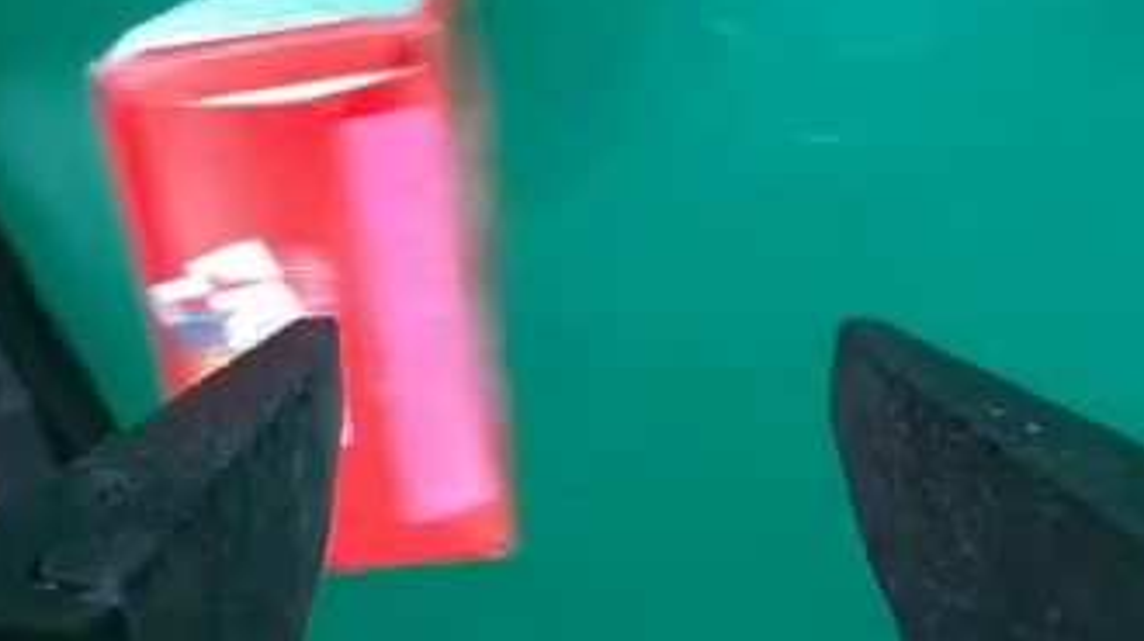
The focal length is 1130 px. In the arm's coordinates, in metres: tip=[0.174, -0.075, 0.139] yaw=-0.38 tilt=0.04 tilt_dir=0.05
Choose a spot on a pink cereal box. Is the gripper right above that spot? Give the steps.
Pink cereal box: pixel (324, 247)
Where the gripper would land: (512, 43)
Gap right in the picture ≈ -0.028 m
Gap up in the picture ≈ 0.003 m
Picture right, in the arm's axes = (cos(yaw), sin(yaw)) = (cos(-0.38), sin(-0.38)) = (0.929, -0.371)
Picture up, in the arm's axes = (-sin(yaw), cos(yaw)) = (0.371, 0.929)
Move = gap right * picture right + gap up * picture up = -0.028 * (0.929, -0.371) + 0.003 * (0.371, 0.929) = (-0.025, 0.013) m
New position = tip + move = (0.174, -0.075) + (-0.025, 0.013) = (0.149, -0.062) m
Distance to move = sqrt((-0.025)^2 + 0.013^2) = 0.028 m
Lined up (within 0.02 m)? 0.028 >= 0.02, so no
